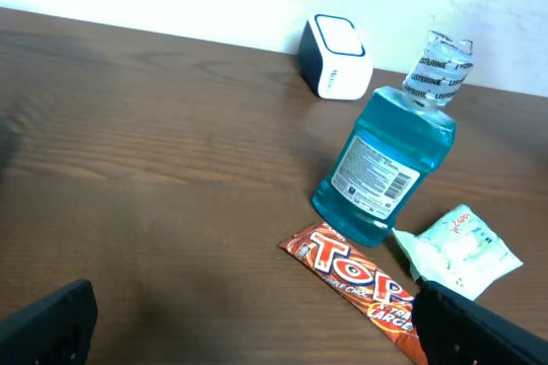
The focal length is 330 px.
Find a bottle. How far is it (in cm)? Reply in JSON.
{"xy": [400, 141], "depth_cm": 24.1}
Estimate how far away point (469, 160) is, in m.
0.469
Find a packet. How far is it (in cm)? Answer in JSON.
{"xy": [459, 254], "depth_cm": 28.9}
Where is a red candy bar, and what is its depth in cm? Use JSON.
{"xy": [317, 246], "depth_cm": 27.3}
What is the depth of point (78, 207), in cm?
26.8
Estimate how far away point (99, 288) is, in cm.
22.6
